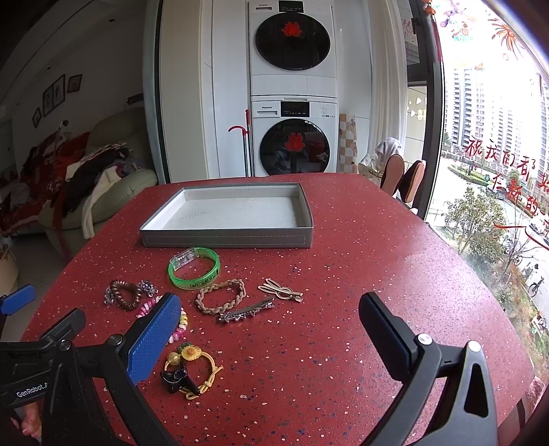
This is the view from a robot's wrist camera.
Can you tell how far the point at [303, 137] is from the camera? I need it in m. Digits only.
1.32
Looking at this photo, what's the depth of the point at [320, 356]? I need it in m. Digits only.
0.17
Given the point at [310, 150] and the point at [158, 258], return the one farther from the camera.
point at [310, 150]
